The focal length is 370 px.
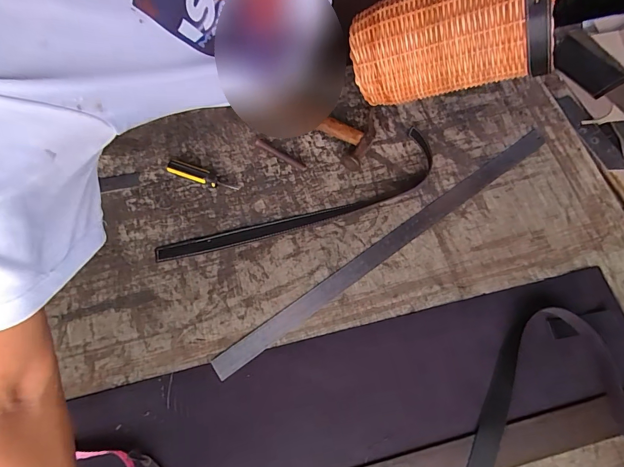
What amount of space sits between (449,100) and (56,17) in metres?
0.606

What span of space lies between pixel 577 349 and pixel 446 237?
0.750 feet

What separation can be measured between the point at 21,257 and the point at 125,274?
1.037ft

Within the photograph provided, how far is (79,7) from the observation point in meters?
0.207

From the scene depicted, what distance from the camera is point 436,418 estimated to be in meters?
0.458

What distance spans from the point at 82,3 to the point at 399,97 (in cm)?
45.7

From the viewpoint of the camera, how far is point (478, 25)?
459 mm

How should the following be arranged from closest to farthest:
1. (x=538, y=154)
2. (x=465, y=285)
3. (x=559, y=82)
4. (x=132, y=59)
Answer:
(x=132, y=59), (x=465, y=285), (x=538, y=154), (x=559, y=82)

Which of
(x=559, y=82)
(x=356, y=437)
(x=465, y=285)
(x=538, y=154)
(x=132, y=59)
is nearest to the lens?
(x=132, y=59)

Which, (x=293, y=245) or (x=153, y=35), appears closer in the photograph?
(x=153, y=35)

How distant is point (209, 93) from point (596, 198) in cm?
61.0

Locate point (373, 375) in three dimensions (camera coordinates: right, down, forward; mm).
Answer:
(80, 186, 481)

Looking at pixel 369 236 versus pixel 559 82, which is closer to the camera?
pixel 369 236

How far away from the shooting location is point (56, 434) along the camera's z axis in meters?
0.297

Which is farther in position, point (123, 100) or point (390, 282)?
point (390, 282)

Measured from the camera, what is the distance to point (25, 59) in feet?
0.630

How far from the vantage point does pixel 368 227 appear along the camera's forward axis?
563 mm

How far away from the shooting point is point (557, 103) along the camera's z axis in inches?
25.89

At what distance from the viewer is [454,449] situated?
0.453 meters

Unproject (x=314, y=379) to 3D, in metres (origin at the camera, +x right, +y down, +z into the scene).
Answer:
(0.003, 0.193, 0.484)

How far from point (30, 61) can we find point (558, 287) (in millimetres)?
628

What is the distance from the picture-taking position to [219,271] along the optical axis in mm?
536

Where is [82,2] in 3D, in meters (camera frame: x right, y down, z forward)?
(-0.130, -0.131, 0.207)
